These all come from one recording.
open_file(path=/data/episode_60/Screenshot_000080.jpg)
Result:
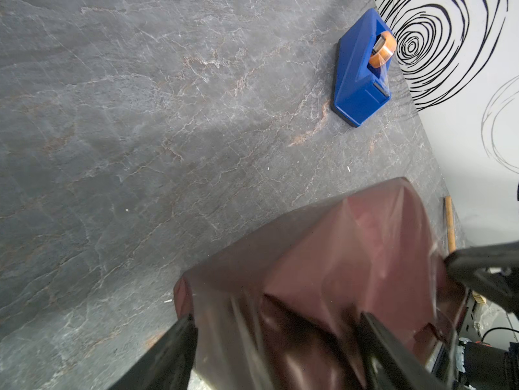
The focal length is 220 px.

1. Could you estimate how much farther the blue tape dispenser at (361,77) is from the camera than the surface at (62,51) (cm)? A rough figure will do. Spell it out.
twelve centimetres
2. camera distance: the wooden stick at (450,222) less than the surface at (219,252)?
no
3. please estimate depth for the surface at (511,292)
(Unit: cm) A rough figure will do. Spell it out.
thirteen centimetres
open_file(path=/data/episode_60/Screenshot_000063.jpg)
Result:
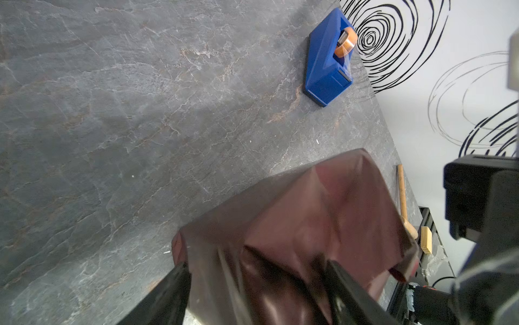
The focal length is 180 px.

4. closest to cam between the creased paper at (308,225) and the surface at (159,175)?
the creased paper at (308,225)
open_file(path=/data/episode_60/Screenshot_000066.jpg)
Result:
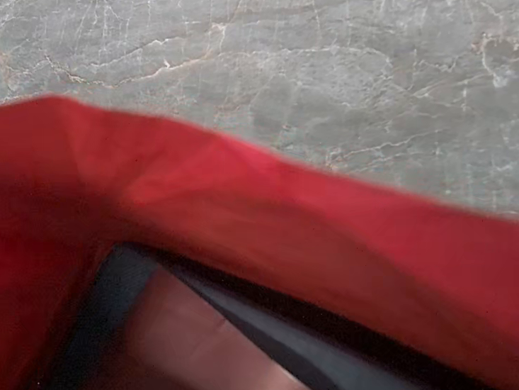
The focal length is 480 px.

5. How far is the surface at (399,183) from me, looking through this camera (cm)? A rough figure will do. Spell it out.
twenty-five centimetres
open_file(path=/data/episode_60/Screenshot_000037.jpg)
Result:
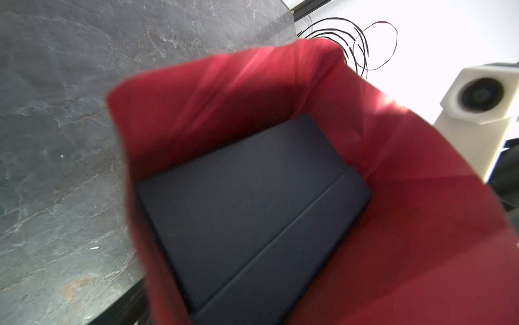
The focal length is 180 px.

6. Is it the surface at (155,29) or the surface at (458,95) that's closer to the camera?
the surface at (458,95)
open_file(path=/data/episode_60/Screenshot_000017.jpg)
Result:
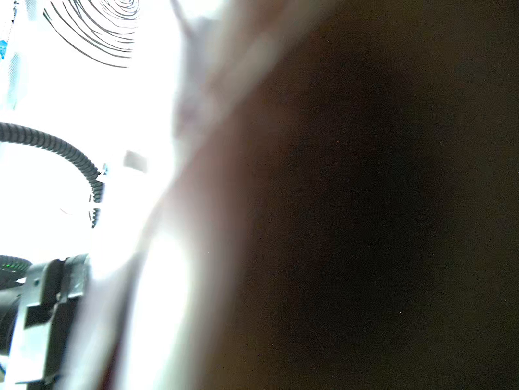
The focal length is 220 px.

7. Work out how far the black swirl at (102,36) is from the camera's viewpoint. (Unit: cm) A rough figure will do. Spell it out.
fifty-seven centimetres
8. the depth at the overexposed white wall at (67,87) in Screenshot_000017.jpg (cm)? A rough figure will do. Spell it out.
fifty-six centimetres
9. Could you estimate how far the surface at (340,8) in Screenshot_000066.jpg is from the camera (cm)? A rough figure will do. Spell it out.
thirty centimetres
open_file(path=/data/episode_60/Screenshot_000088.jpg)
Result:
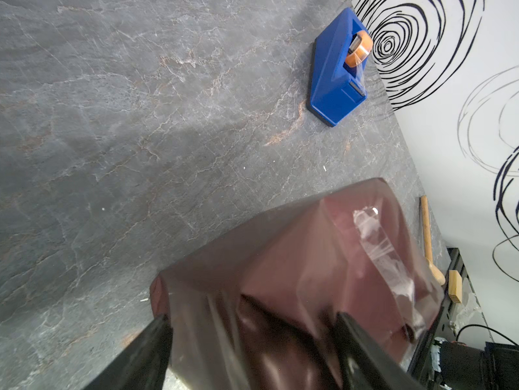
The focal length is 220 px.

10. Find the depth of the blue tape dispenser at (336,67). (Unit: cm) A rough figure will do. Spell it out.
thirty-two centimetres
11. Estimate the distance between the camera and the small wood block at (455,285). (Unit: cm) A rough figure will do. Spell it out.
forty-nine centimetres
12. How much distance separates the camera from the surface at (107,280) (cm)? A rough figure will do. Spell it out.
fifteen centimetres
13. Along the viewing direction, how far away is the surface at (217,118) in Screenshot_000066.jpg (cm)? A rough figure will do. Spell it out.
twenty-nine centimetres
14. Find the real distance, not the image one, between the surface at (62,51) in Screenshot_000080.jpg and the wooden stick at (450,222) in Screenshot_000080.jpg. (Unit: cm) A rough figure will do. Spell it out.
sixty-four centimetres
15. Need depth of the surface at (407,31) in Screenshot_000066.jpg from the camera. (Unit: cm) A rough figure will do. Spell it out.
twenty-eight centimetres
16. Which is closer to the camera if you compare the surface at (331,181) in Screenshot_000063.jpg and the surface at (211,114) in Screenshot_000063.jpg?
the surface at (331,181) in Screenshot_000063.jpg
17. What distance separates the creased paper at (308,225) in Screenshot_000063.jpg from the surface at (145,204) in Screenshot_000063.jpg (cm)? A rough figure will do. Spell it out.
fifteen centimetres
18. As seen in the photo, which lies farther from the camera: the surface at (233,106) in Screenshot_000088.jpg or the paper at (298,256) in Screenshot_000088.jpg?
the surface at (233,106) in Screenshot_000088.jpg
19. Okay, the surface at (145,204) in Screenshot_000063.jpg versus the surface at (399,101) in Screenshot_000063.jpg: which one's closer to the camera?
the surface at (145,204) in Screenshot_000063.jpg
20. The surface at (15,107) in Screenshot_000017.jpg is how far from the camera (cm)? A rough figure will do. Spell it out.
fifty centimetres
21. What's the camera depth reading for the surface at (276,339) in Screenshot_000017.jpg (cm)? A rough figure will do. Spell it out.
five centimetres
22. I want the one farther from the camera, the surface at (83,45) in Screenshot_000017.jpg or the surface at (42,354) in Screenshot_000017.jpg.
the surface at (83,45) in Screenshot_000017.jpg
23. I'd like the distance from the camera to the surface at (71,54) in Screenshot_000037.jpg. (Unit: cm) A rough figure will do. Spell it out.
fifteen centimetres
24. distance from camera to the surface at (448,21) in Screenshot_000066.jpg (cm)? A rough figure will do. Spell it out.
twenty-eight centimetres
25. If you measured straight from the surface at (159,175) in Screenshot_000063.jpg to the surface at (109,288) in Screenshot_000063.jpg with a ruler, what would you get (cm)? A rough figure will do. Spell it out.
nine centimetres
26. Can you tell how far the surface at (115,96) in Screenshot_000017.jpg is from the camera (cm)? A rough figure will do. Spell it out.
sixty centimetres
